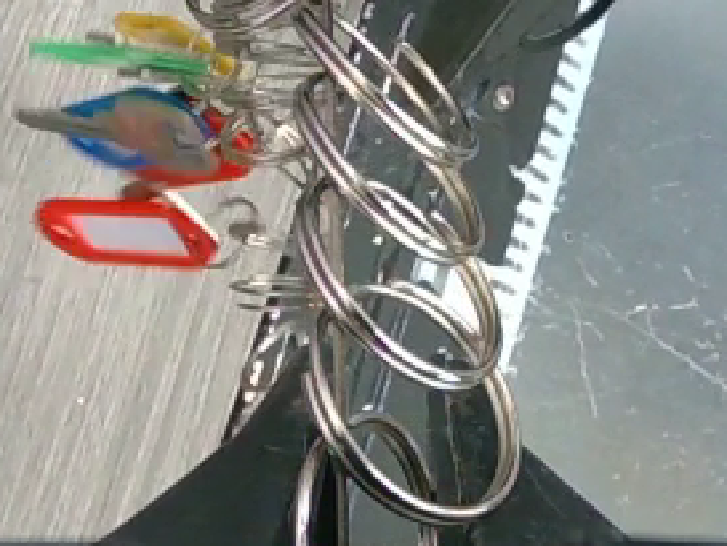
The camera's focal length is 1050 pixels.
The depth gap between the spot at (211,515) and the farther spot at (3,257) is 24.5 cm.
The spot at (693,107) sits 53.6 cm from the camera.
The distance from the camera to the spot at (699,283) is 55.4 cm.
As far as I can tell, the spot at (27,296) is 33.6 cm from the camera.
